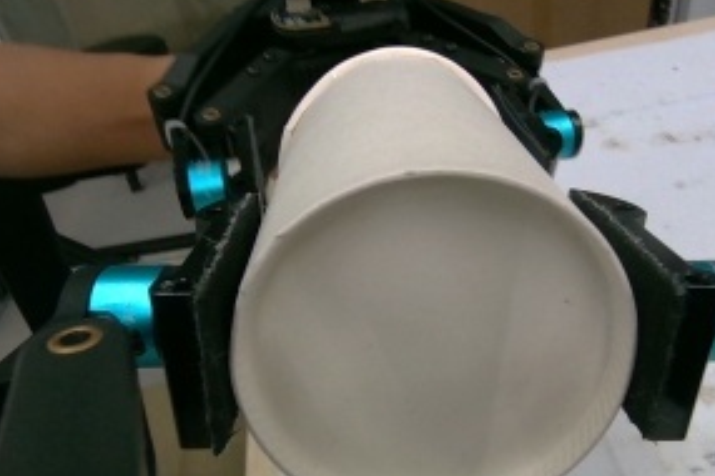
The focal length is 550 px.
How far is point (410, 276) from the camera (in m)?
0.07
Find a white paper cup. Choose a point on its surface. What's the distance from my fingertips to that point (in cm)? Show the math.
Where the fingertips would meet: at (413, 294), depth: about 11.2 cm
White paper cup: at (435, 321), depth: about 7.1 cm
Ahead = object depth - fingertip depth = 7.1 - 11.2 = -4.1 cm
Right of the fingertips: about 0.0 cm
Down from the fingertips: about 0.1 cm
Distance = sqrt(ahead^2 + right^2 + down^2) = sqrt((-4.1)^2 + 0.0^2 + 0.1^2) = 4.1 cm
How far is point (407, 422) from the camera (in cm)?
7.8
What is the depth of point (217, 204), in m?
0.14
